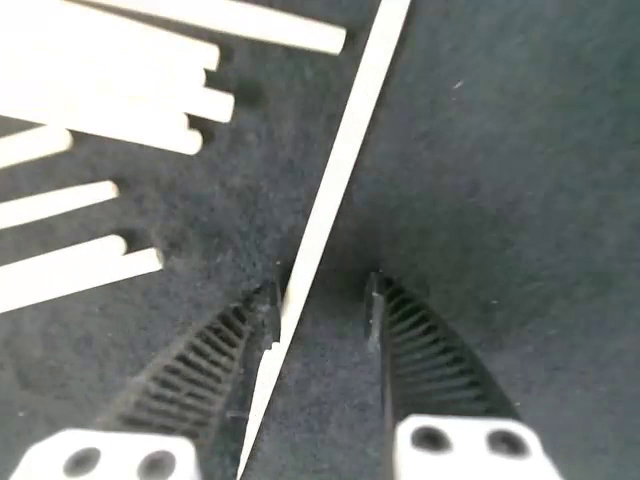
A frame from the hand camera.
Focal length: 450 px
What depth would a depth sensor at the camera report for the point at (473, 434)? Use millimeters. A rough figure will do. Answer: 76 mm
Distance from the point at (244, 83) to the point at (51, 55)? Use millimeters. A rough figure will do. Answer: 44 mm
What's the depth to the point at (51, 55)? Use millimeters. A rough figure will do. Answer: 105 mm
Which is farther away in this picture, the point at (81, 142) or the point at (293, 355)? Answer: the point at (293, 355)
